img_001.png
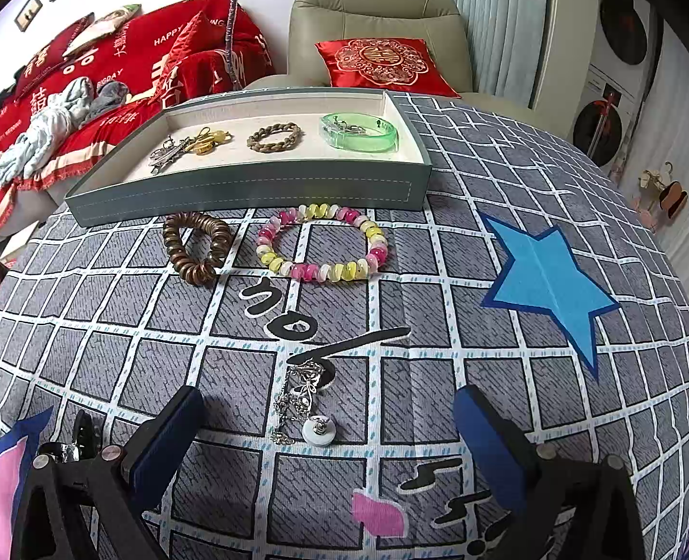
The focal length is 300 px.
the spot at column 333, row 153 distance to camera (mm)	238
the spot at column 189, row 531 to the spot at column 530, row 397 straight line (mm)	157
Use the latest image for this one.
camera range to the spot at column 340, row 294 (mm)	144
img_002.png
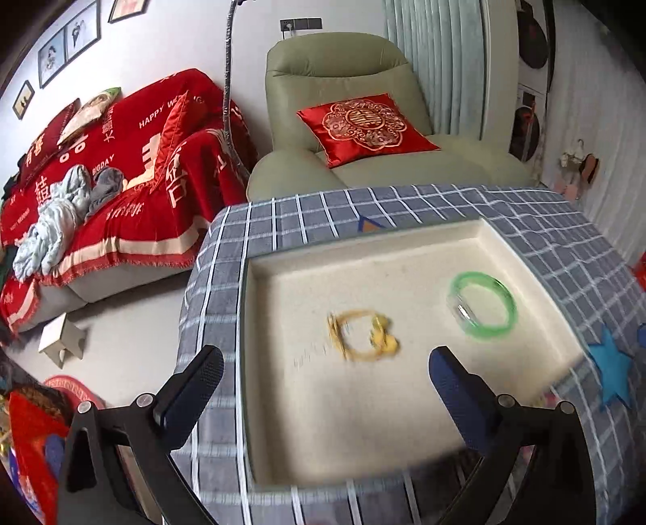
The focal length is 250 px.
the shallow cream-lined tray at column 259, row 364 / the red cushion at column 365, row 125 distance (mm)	846
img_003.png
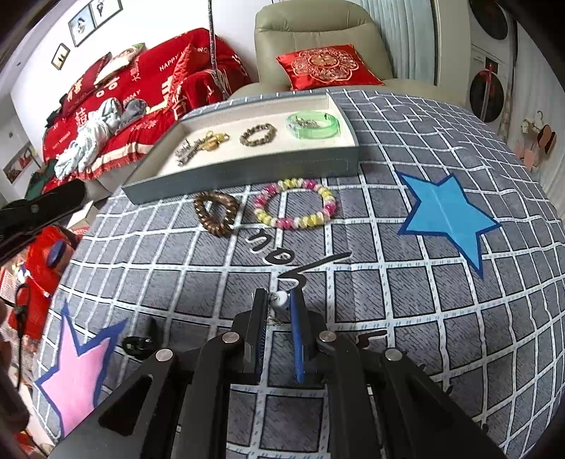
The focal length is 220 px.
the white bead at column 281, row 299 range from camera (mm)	128
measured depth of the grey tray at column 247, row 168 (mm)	205
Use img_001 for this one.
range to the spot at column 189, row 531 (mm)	68
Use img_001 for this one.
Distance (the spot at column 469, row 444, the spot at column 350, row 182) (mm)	152
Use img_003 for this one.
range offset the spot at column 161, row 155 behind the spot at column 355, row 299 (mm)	176
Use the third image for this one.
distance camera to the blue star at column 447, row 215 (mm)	156
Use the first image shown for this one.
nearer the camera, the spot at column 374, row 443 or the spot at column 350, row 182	spot at column 374, row 443
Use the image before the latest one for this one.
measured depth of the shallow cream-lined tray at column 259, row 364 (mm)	194
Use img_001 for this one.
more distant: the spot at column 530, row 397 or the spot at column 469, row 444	spot at column 530, row 397
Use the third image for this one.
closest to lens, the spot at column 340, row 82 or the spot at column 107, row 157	spot at column 340, row 82
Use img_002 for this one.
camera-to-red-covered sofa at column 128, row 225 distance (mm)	681
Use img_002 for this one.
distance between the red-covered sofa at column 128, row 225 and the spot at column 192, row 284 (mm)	690
